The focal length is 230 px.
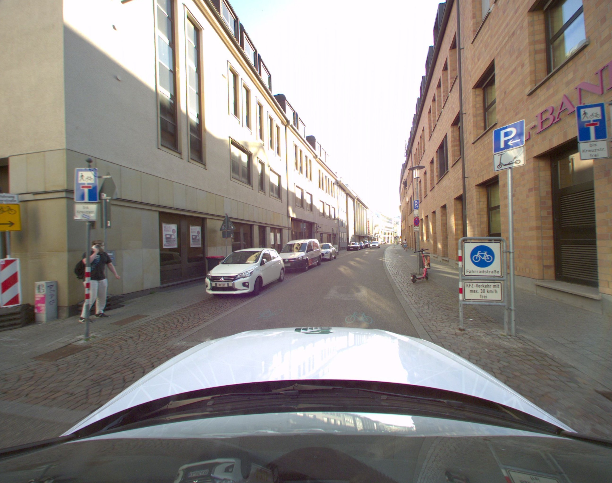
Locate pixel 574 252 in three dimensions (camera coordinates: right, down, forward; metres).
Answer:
(6.12, 0.29, 5.30)

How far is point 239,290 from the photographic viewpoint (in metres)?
6.72

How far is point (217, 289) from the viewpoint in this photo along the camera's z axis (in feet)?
22.4

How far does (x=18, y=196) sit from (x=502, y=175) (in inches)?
516

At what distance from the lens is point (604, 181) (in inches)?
166

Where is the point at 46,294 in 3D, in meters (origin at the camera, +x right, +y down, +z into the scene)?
(-6.15, 1.26, 5.34)

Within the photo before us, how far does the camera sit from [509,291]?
20.9 feet

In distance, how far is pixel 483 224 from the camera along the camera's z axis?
8.82m

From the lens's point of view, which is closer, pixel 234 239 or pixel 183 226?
pixel 183 226

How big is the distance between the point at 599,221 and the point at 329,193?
1229 inches

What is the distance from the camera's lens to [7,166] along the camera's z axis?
6.39 meters

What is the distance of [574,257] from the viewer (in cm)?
530

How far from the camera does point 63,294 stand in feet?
18.0

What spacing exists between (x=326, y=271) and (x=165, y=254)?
711 centimetres

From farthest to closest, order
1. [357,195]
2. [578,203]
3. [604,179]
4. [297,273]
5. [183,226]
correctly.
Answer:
[357,195]
[297,273]
[183,226]
[578,203]
[604,179]

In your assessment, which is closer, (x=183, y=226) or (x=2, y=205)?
(x=2, y=205)

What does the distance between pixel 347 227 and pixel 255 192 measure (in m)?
35.4

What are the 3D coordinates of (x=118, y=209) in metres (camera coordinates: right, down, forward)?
(-5.52, -0.88, 6.60)

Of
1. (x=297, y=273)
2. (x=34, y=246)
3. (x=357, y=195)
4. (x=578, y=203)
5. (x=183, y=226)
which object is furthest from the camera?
(x=357, y=195)

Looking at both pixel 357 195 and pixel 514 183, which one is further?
pixel 357 195

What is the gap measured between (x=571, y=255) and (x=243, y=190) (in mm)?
12973

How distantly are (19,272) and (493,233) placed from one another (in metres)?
14.0

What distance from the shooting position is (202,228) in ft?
32.9
